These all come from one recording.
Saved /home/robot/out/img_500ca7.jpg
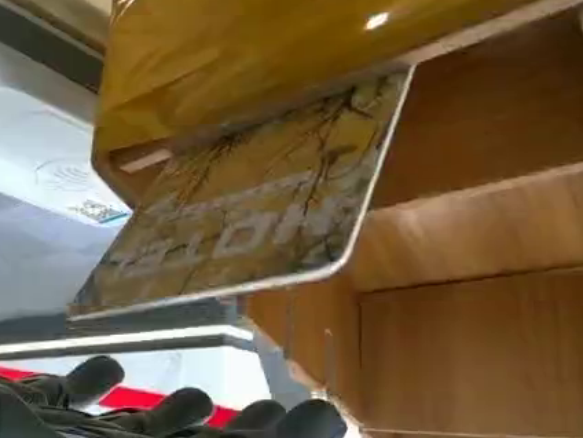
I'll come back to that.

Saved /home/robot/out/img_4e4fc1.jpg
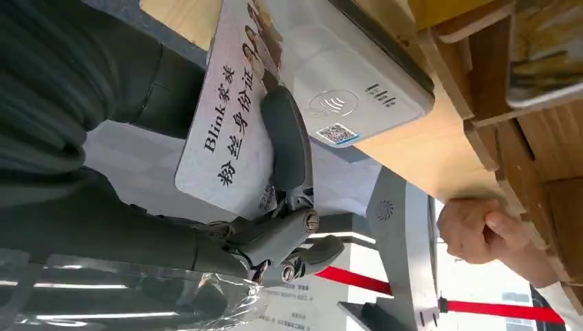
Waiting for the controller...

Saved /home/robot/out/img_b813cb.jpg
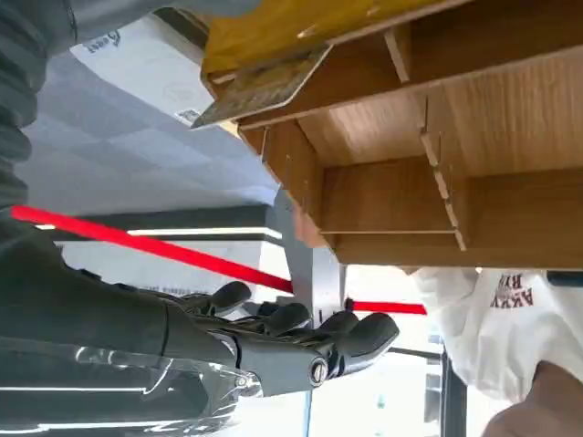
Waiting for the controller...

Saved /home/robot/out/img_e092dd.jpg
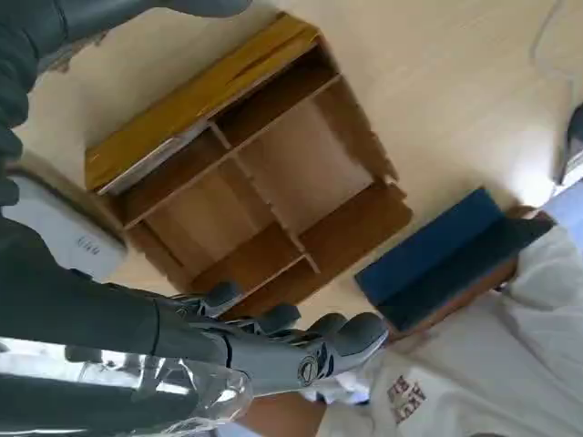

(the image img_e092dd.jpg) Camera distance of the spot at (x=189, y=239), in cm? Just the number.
34.8
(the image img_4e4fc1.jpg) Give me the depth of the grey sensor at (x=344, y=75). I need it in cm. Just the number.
16.4
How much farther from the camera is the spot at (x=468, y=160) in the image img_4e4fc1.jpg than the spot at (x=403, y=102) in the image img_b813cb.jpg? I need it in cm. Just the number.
5.3
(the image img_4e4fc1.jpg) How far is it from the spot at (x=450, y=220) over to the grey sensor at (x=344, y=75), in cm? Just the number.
31.3
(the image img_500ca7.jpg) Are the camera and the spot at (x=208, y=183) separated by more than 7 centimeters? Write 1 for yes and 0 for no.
1
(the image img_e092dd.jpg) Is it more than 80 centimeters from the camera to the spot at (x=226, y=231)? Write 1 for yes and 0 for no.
0
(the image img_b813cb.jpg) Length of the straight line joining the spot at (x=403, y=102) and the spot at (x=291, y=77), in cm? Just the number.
10.1
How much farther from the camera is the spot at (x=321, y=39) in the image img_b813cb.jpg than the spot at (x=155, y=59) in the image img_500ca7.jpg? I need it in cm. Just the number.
3.2
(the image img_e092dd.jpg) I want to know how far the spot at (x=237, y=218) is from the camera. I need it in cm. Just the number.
35.5
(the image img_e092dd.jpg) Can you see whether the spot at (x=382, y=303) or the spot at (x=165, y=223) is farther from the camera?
spot at (x=382, y=303)
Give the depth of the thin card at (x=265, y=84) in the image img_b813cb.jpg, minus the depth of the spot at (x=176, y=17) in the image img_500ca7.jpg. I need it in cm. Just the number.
3.3
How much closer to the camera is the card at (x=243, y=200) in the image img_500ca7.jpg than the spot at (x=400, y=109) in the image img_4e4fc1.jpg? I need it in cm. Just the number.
8.5
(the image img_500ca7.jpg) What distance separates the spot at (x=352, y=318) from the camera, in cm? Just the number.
22.4
